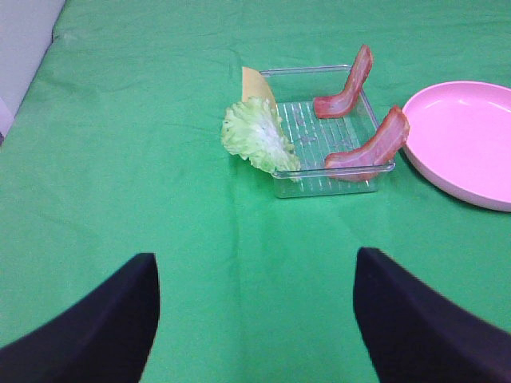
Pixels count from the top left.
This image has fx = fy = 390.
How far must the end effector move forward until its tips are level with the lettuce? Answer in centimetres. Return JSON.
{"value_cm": 32.2}

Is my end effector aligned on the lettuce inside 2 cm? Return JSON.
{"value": false}

